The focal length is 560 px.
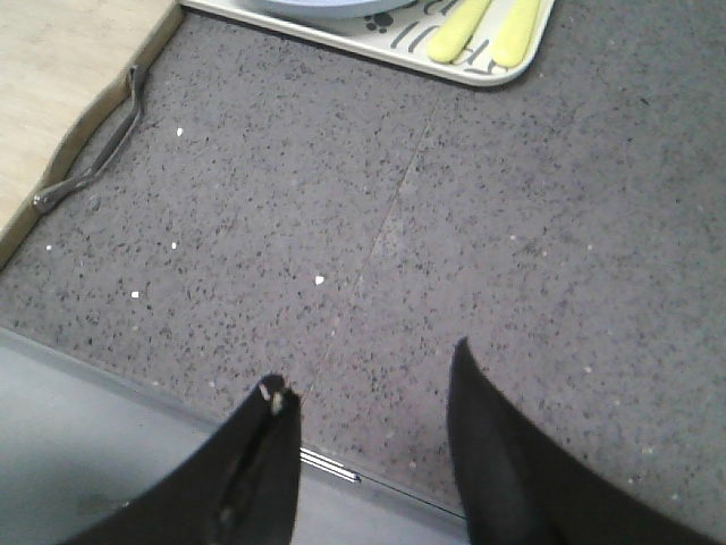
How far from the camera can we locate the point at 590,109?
1.175ft

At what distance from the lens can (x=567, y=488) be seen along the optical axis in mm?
71

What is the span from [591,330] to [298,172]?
0.190 metres

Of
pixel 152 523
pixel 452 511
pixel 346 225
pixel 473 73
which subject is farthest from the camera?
pixel 473 73

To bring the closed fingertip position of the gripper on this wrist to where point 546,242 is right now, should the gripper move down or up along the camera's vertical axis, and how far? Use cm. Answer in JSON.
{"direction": "up", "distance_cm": 4.2}

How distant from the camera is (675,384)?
11.14 inches

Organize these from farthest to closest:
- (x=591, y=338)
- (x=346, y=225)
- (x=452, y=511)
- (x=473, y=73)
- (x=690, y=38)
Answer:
(x=690, y=38) > (x=473, y=73) > (x=346, y=225) > (x=591, y=338) > (x=452, y=511)

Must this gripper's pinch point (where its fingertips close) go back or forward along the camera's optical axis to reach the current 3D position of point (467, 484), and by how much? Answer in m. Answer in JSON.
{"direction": "back", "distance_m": 0.017}

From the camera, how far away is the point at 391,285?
31.0 cm

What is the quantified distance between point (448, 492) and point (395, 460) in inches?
1.12

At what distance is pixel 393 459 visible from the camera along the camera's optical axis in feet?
0.893

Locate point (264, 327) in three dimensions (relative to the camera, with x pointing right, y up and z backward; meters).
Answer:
(-0.051, -0.037, -0.302)

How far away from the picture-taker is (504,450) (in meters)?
0.081

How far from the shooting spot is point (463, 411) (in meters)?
0.100

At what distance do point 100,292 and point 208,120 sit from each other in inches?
5.02

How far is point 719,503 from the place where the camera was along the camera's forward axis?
25.9 centimetres

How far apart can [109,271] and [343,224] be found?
13.6 centimetres

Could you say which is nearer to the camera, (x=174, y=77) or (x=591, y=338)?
(x=591, y=338)

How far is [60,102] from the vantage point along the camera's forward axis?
35.3cm

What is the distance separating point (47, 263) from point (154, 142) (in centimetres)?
9.7

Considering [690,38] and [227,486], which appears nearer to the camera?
[227,486]

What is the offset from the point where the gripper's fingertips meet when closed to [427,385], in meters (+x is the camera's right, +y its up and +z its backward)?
(0.032, -0.033, -0.170)

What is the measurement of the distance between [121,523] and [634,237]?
31.6 cm

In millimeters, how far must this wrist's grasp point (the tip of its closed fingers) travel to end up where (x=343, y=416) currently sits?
172

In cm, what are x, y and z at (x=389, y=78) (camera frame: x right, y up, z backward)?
(2.0, 12.0, -37.2)

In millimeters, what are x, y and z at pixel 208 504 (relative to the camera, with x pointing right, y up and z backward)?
(-19, -30, -70)

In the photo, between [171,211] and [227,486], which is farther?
[171,211]
